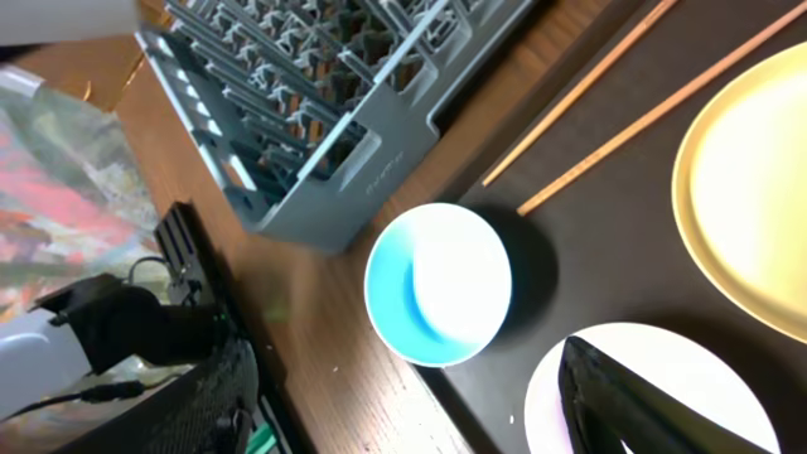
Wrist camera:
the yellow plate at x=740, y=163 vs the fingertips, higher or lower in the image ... higher
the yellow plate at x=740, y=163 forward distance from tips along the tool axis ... 0.180 m
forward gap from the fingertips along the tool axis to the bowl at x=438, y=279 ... 0.225 m
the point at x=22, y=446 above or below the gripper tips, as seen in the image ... below
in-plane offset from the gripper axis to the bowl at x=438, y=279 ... right: 0.031 m; down: 0.114 m
